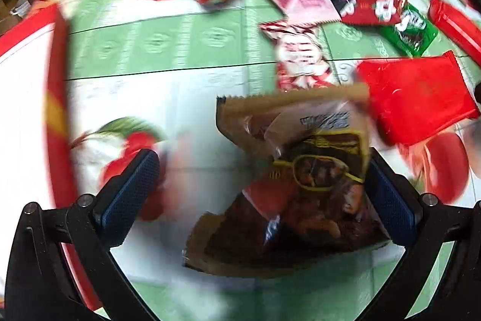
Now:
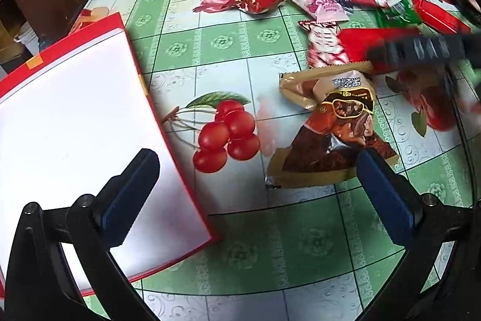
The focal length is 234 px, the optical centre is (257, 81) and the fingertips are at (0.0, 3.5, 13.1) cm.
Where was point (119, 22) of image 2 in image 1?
[55, 14]
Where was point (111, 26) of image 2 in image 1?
[45, 21]
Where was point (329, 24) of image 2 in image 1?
[306, 26]
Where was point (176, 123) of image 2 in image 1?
[81, 153]
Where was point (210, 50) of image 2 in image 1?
[140, 54]
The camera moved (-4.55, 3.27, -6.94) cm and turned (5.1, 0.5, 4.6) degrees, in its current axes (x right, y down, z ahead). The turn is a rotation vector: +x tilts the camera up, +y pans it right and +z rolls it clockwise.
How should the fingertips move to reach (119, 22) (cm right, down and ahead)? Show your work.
Same point in image 1: (55, 14)
Lens distortion: too large to triangulate
Depth by eye ≈ 23.9 cm
Right of the camera ≈ -16.4 cm
Down from the camera ≈ -7.1 cm
From the fingertips = (right, down, depth) - fingertips = (-16.4, -7.1, 23.9) - (0.0, 3.5, 13.1) = (-16.4, -10.6, 10.8) cm
Is that point where the fingertips would close? no
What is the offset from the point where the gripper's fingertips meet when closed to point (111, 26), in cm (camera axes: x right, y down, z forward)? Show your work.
Same point in image 1: (45, 21)
Lens distortion: too large to triangulate
Depth by eye ≈ 24.1 cm
Right of the camera ≈ -17.9 cm
Down from the camera ≈ -6.7 cm
From the fingertips = (right, down, depth) - fingertips = (-17.9, -6.7, 24.1) - (0.0, 3.5, 13.1) = (-17.9, -10.2, 11.0) cm
Is that point where the fingertips would close? no
